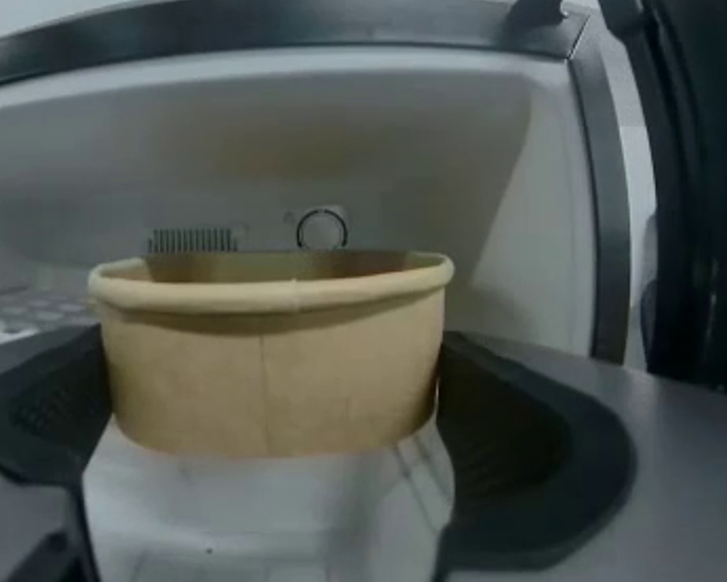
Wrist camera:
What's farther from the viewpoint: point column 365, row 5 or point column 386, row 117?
Point column 386, row 117
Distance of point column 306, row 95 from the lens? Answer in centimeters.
8.8 cm
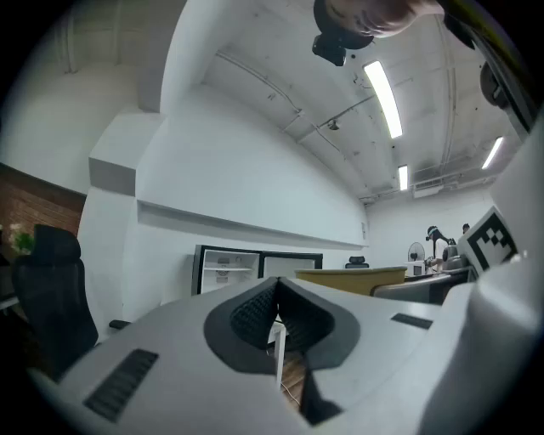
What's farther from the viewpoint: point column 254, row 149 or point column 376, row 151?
Point column 376, row 151
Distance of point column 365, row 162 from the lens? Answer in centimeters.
258.8 cm
